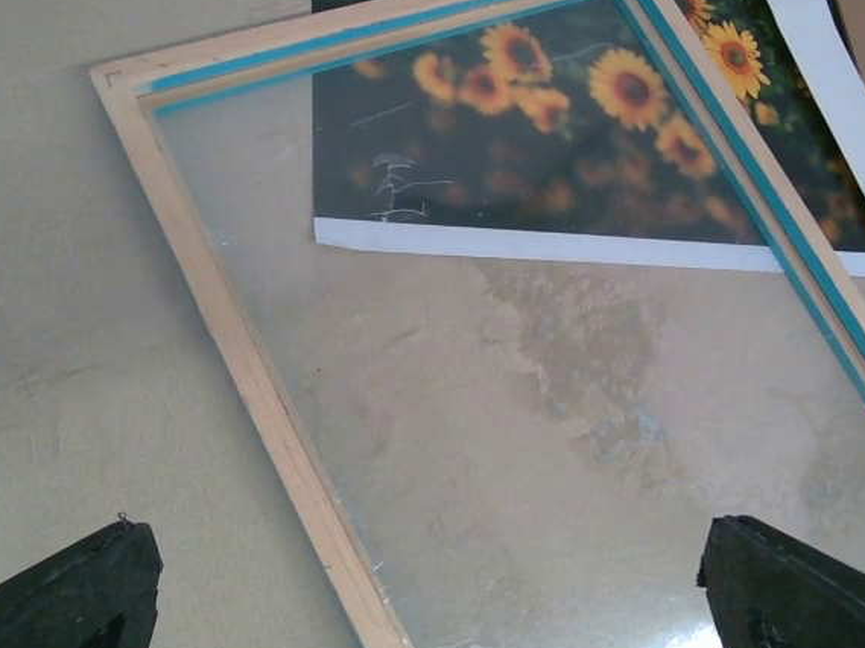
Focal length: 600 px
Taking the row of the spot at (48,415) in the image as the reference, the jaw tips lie below it.
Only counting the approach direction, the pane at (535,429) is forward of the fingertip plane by 17.3 centimetres.
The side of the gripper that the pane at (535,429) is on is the right.
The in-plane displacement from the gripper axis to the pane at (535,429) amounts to 5.3 centimetres right and 9.1 centimetres down.
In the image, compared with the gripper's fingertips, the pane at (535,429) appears higher.
